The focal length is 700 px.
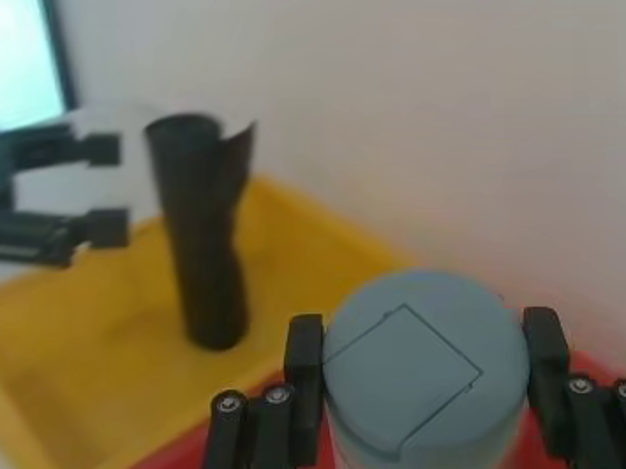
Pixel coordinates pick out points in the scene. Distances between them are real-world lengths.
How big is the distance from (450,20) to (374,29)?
0.239 ft

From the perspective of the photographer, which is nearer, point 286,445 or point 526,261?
point 286,445

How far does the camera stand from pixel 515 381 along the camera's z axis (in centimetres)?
15.3

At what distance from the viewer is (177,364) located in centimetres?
46.7

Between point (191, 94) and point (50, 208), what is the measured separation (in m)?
0.20

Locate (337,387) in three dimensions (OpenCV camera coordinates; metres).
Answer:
(0.006, 0.034, 0.157)

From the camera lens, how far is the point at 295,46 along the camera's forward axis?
0.57 metres

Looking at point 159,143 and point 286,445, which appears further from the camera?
point 159,143

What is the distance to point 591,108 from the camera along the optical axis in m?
0.39

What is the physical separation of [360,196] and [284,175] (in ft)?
0.35

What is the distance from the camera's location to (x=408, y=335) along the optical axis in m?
0.16

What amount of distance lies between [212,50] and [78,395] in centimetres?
36.1

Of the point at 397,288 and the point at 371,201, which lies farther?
the point at 371,201

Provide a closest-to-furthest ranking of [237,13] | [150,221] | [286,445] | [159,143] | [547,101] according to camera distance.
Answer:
[286,445] < [159,143] < [547,101] < [150,221] < [237,13]

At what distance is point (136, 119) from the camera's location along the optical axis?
751 mm

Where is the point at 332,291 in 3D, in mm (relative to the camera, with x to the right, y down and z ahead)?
(15, 40, 492)

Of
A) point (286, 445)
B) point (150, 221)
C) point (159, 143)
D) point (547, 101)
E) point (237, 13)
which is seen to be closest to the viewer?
point (286, 445)

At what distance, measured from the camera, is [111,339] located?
1.599ft

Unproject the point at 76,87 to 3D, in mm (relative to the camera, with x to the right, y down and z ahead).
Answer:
(-342, -217, 1042)

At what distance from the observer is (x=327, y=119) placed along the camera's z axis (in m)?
0.57

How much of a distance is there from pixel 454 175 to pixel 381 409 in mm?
361

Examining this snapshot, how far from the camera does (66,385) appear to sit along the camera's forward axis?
1.516ft

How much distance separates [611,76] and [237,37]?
0.37 m
